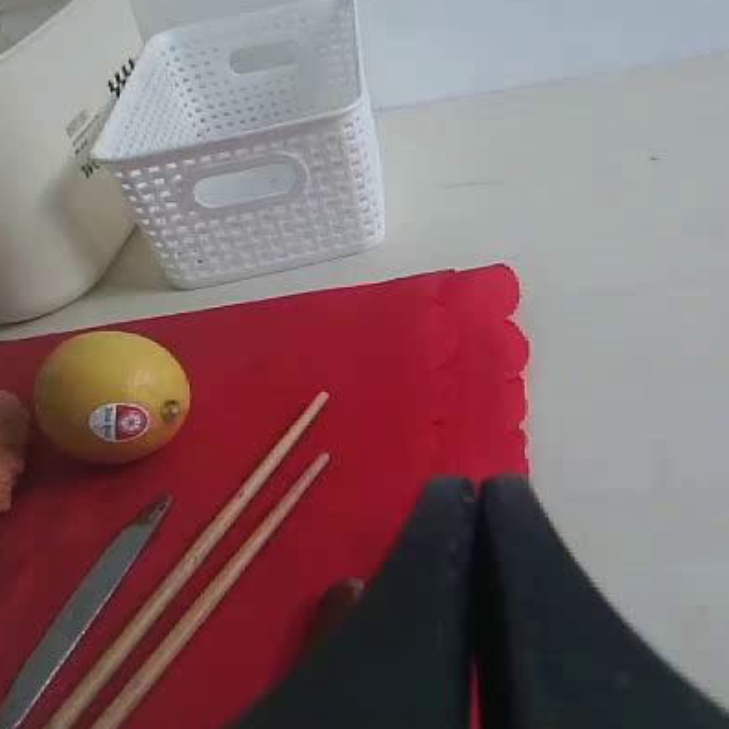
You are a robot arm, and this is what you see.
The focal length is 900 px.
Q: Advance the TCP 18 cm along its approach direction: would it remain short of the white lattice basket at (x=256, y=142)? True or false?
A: True.
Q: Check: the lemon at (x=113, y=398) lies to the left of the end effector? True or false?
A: True.
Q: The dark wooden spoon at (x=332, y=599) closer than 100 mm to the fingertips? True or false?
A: False.
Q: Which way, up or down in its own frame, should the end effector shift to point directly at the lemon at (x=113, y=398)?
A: You'd move down.
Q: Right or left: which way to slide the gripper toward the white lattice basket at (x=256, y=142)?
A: Left for the white lattice basket at (x=256, y=142).
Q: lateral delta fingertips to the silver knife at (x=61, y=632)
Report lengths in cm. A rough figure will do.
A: Estimate: 15 cm to the left.
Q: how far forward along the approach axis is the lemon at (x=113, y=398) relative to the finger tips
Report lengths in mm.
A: About 235 mm along the axis.
